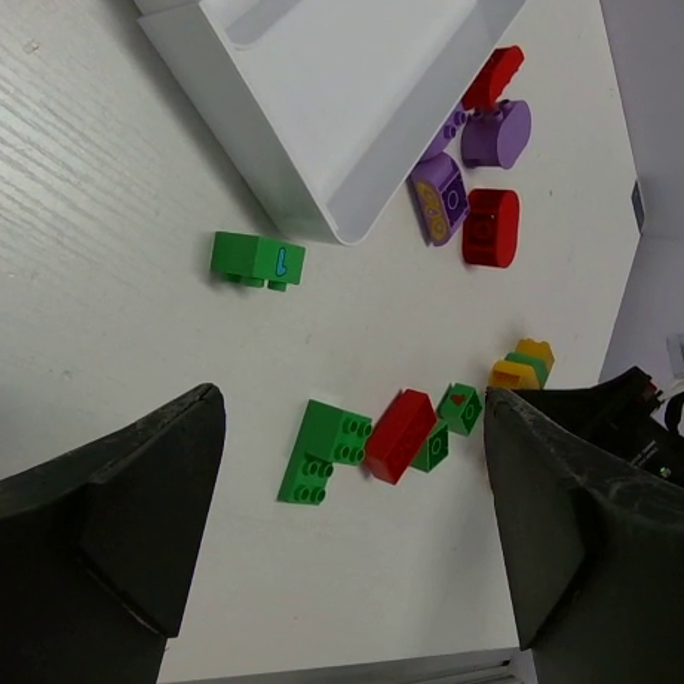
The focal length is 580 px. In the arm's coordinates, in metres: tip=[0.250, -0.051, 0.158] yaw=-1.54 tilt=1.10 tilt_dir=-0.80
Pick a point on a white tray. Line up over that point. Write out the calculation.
White tray: pixel (322, 76)
Going straight down, the gripper lands at: (61, 324)
Gap right in the picture: about 0.153 m
Gap up in the picture: about 0.112 m
Picture right, in the arm's axes = (cos(yaw), sin(yaw)) = (cos(-1.54), sin(-1.54)) = (0.031, -1.000)
Picture up, in the arm's axes = (-sin(yaw), cos(yaw)) = (1.000, 0.031)
Move = gap right * picture right + gap up * picture up = 0.153 * (0.031, -1.000) + 0.112 * (1.000, 0.031) = (0.117, -0.150) m
New position = tip + move = (0.250, -0.051) + (0.117, -0.150) = (0.367, -0.201) m
Length of the move = sqrt(0.117^2 + (-0.150)^2) = 0.190 m
Lined up before moving (within 0.02 m)? 0.190 >= 0.02, so no
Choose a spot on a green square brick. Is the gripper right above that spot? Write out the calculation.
Green square brick: pixel (247, 260)
Going straight down, the gripper lands at: (61, 324)
Gap right in the picture: about 0.075 m
Gap up in the picture: about 0.020 m
Picture right, in the arm's axes = (cos(yaw), sin(yaw)) = (cos(-1.54), sin(-1.54)) = (0.031, -1.000)
Picture up, in the arm's axes = (-sin(yaw), cos(yaw)) = (1.000, 0.031)
Move = gap right * picture right + gap up * picture up = 0.075 * (0.031, -1.000) + 0.020 * (1.000, 0.031) = (0.022, -0.074) m
New position = tip + move = (0.250, -0.051) + (0.022, -0.074) = (0.272, -0.125) m
Length of the move = sqrt(0.022^2 + (-0.074)^2) = 0.077 m
Lined up (within 0.02 m)? 0.077 >= 0.02, so no
